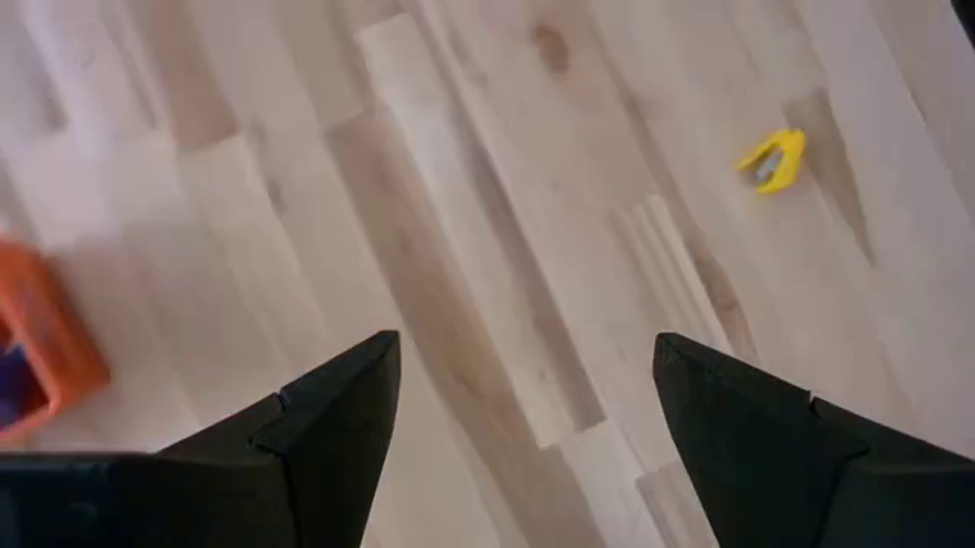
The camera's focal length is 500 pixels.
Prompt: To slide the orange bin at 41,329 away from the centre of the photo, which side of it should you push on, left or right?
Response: right

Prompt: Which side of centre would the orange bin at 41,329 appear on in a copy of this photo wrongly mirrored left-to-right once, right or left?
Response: right

